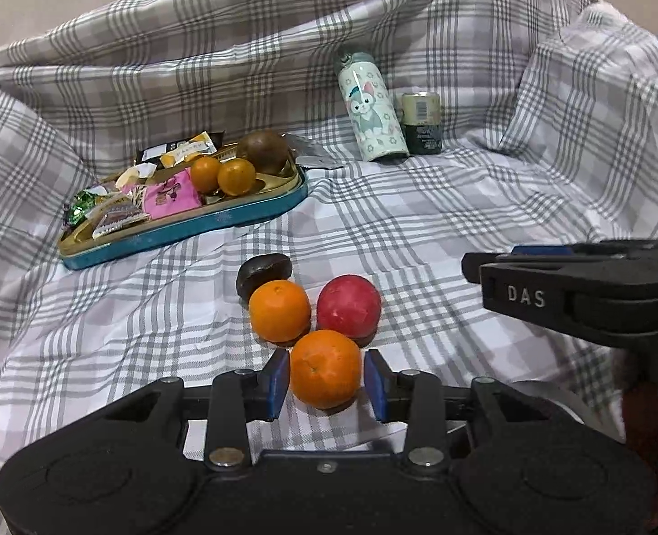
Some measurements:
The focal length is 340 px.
Less than 20in from the camera: is that where the surface at (208, 288) is? Return a boolean.
Answer: true
Determine whether the surface at (222, 408) is located at a distance greater than 1in from the camera. Return a boolean.
Answer: true
What's the camera's distance to the surface at (305, 434) in inches?
Answer: About 6.5in.
Could you check which is nearer to the camera, the surface at (539, 308) or the surface at (360, 82)?
Answer: The surface at (539, 308), I think.
what depth is the surface at (322, 143) at
Answer in inches.
Answer: Depth: 19.0in.
What distance separates the surface at (305, 434) from the surface at (222, 408) in inches?
Answer: Estimated: 4.1in.
What distance separates the surface at (360, 82) from the surface at (208, 288) in inches?
Answer: Around 13.5in.
What's the length of the vector from the surface at (487, 135) to the surface at (539, 308) in inches?
Answer: 17.6in or so.
